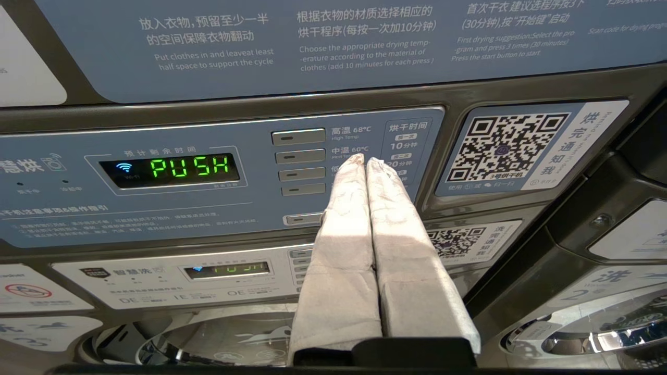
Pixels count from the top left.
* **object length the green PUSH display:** 0.070 m
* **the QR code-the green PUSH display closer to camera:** the green PUSH display
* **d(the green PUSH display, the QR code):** 0.197 m
